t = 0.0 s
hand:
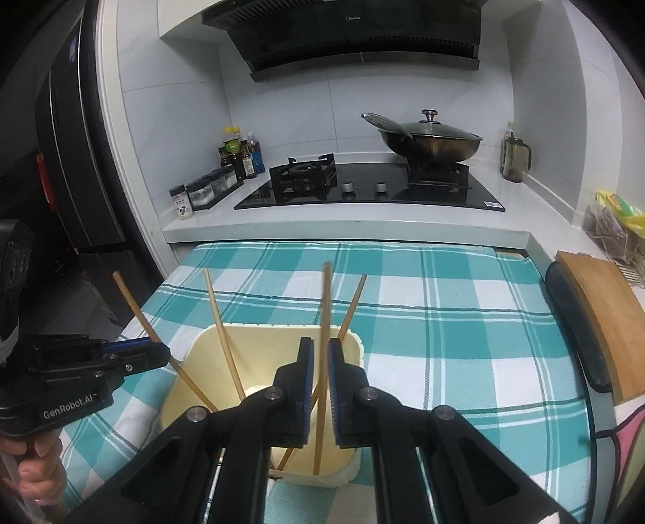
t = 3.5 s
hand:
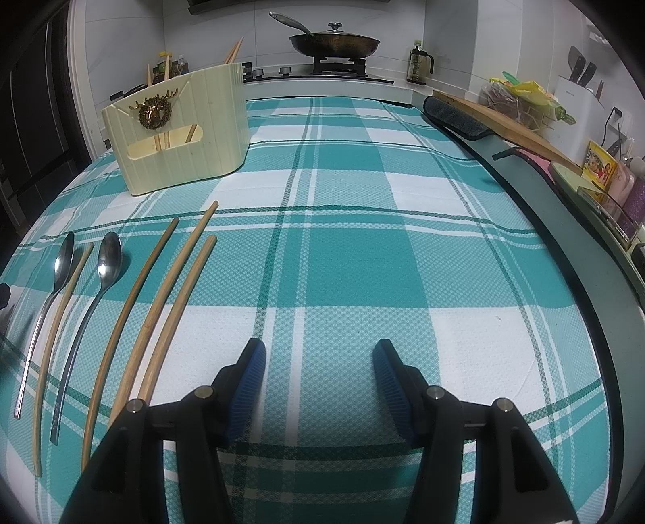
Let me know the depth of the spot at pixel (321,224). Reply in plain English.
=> The spot at pixel (321,224) has a depth from the camera of 18.8 centimetres.
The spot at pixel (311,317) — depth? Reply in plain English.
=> The distance from the camera to the spot at pixel (311,317) is 13.7 centimetres.
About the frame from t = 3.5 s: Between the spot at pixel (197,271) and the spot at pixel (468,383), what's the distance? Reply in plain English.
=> The spot at pixel (197,271) and the spot at pixel (468,383) sit about 18.2 centimetres from each other.
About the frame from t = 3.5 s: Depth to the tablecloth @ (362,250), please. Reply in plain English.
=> The camera is separated from the tablecloth @ (362,250) by 17.0 centimetres.
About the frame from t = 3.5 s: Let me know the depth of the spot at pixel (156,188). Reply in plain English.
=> Judging by eye, the spot at pixel (156,188) is 23.6 centimetres from the camera.
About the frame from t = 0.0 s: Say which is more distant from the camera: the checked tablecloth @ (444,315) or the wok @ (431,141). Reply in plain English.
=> Checking the checked tablecloth @ (444,315) against the wok @ (431,141), the farther from the camera turns out to be the wok.
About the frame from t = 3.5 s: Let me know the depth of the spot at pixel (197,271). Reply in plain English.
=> The spot at pixel (197,271) is at a depth of 15.6 centimetres.
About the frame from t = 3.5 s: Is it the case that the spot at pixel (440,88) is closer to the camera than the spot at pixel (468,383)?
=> no
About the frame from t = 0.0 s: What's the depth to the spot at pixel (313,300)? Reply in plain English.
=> The depth of the spot at pixel (313,300) is 42.7 centimetres.
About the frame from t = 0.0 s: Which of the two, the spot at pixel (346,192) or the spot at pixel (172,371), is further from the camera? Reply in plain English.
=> Comparing how far the spot at pixel (346,192) and the spot at pixel (172,371) are from the camera, the farther is the spot at pixel (346,192).
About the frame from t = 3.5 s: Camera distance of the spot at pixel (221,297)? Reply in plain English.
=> The distance from the camera to the spot at pixel (221,297) comes out to 14.5 centimetres.
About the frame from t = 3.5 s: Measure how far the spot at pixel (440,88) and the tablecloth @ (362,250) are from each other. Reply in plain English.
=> The distance separating the spot at pixel (440,88) and the tablecloth @ (362,250) is roughly 100.1 centimetres.
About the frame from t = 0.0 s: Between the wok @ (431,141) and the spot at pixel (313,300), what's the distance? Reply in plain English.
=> Going straight from the wok @ (431,141) to the spot at pixel (313,300) covers 50.0 centimetres.
